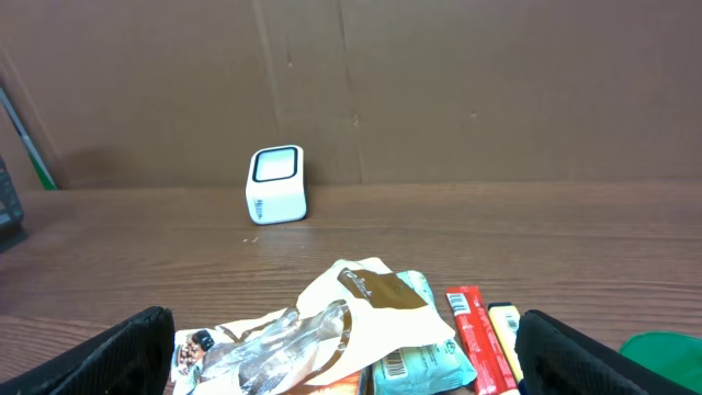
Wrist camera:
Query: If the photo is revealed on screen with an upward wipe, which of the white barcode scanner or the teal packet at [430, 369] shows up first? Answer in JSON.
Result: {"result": "the teal packet"}
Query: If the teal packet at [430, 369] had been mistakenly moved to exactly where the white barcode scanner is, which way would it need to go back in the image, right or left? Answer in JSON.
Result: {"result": "right"}
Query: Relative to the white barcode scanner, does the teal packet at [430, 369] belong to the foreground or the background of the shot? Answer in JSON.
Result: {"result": "the foreground"}
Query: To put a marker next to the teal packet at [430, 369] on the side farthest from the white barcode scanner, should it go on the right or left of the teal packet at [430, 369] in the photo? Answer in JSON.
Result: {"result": "right"}
